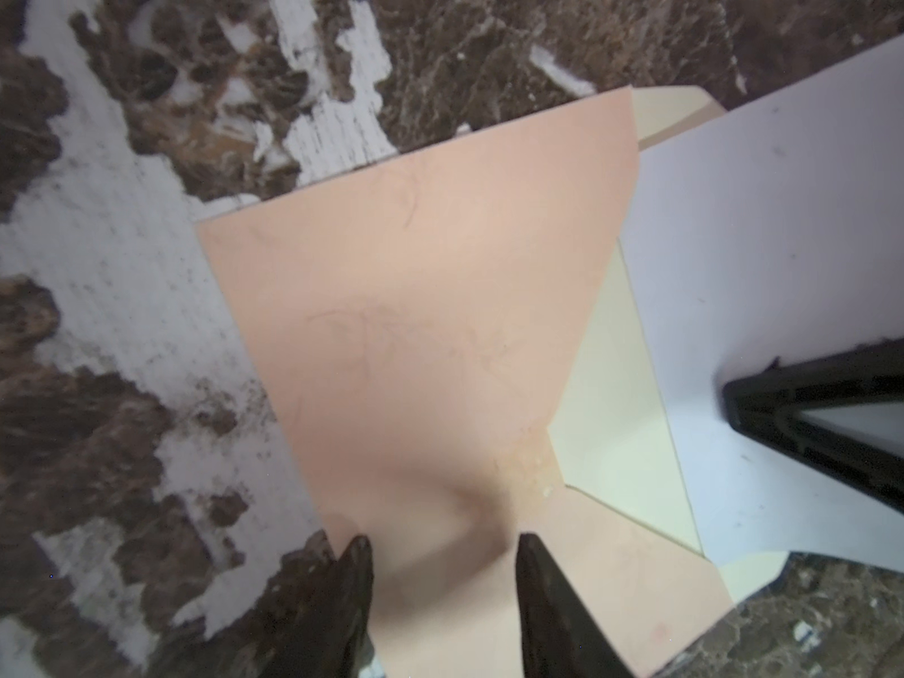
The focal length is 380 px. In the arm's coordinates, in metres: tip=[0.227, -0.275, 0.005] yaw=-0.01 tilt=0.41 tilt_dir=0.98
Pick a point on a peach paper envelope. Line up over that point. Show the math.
Peach paper envelope: at (409, 283)
Where the gripper would land: (432, 539)
Gap right in the picture: about -0.006 m
Gap up in the picture: about 0.063 m
Picture right, in the arm's axes = (cos(yaw), sin(yaw)) = (cos(-0.01), sin(-0.01)) = (1.000, -0.010)
Picture up, in the arm's axes = (-sin(yaw), cos(yaw)) = (0.010, 1.000)
Move = gap right * picture right + gap up * picture up = -0.006 * (1.000, -0.010) + 0.063 * (0.010, 1.000) = (-0.005, 0.063) m
Goal = tip + move = (0.227, -0.275) + (-0.005, 0.063) = (0.222, -0.212) m
Distance to move = sqrt((-0.005)^2 + 0.063^2) = 0.063 m
Lined up before the move (within 0.02 m)? 0.063 >= 0.02, so no
